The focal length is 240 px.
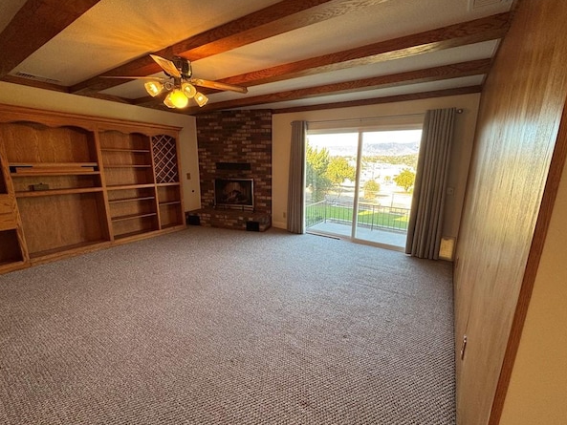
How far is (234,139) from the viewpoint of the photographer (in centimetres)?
523

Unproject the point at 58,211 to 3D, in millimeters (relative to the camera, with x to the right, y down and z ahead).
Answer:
(-3456, -13, 3822)

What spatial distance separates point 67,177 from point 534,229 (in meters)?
5.18

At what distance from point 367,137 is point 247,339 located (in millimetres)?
3532

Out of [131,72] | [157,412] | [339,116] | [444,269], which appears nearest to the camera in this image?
[157,412]

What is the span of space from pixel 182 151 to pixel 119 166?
53.5 inches

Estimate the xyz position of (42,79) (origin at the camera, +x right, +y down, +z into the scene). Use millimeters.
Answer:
(-3223, -1779, 3334)

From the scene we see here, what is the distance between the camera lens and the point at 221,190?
5618 millimetres

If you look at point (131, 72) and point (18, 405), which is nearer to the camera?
point (18, 405)

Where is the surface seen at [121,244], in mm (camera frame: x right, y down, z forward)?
(-2794, 566, 4263)

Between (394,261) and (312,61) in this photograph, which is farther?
(394,261)

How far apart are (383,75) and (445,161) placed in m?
1.49

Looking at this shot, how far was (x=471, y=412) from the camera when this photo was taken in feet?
3.36

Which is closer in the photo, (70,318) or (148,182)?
(70,318)

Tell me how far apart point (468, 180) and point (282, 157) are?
315 cm

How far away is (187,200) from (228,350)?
14.3 feet

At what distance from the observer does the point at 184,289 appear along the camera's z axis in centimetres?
280

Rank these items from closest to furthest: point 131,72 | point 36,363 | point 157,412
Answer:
point 157,412 < point 36,363 < point 131,72

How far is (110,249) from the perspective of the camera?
4045 millimetres

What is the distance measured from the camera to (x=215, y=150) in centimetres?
547

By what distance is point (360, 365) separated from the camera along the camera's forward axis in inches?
69.7

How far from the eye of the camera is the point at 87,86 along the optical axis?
329 cm
